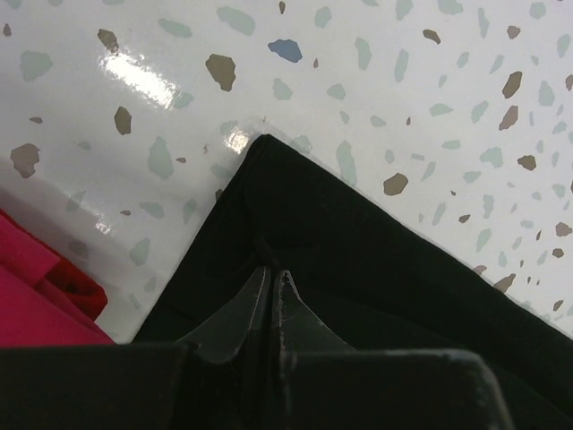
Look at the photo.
Could you estimate how far the red t-shirt at (x=76, y=288) is from the camera? Answer in centimetres. Round it. Just the number.
=> 17
How long would a straight line from the spot at pixel (x=541, y=129) to the red t-shirt at (x=76, y=288) be? Answer in centimetres. Round it. Just the number.
=> 32
Depth estimate for the spot at pixel (x=389, y=102), please. Answer in centimetres. Round it. Just the number.
=> 22
Depth to the spot at pixel (x=173, y=125), please. Answer in centimetres. Round it. Just the number.
=> 19
Which is closer: the spot at pixel (x=541, y=129), the spot at pixel (x=204, y=298)?
=> spot at pixel (x=204, y=298)
